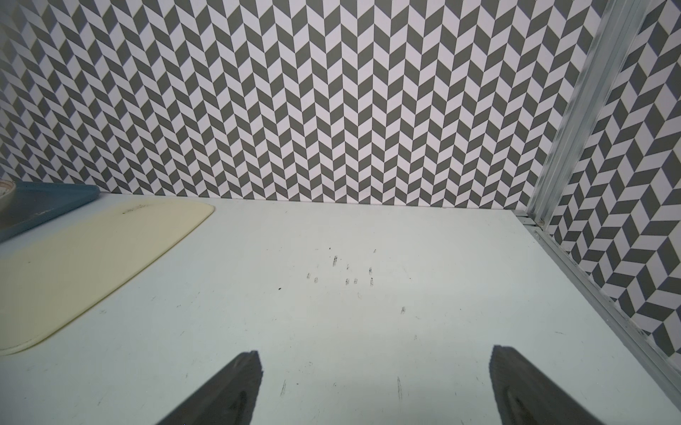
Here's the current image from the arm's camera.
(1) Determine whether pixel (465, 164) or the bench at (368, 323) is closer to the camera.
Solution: The bench at (368, 323).
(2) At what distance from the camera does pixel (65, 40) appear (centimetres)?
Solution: 39.0 cm.
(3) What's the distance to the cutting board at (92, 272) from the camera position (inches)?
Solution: 12.5 in.
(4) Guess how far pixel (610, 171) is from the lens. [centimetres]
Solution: 34.9 cm.
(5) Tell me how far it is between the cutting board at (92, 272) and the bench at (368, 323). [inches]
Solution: 14.5 in.
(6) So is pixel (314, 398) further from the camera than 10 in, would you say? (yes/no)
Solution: No.
